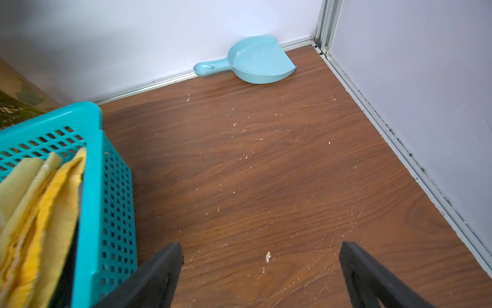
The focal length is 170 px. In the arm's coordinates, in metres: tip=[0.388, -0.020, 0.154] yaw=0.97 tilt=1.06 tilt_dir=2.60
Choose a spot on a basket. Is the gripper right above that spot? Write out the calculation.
Basket: at (65, 130)
Going straight down, the gripper lands at: (262, 267)
Gap right in the picture ~ -0.245 m
Gap up in the picture ~ 0.136 m
Picture right, in the arm's axes = (cos(yaw), sin(yaw)) = (cos(0.97), sin(0.97)) = (0.565, 0.825)
Picture up, in the arm's axes = (-sin(yaw), cos(yaw)) = (-0.825, 0.565)
Move = gap right * picture right + gap up * picture up = -0.245 * (0.565, 0.825) + 0.136 * (-0.825, 0.565) = (-0.251, -0.125) m
Goal = tip + move = (0.388, -0.020) + (-0.251, -0.125) = (0.137, -0.145) m
Distance to move = sqrt((-0.251)**2 + (-0.125)**2) = 0.280 m
Lined up (within 0.02 m)? 0.280 >= 0.02, so no
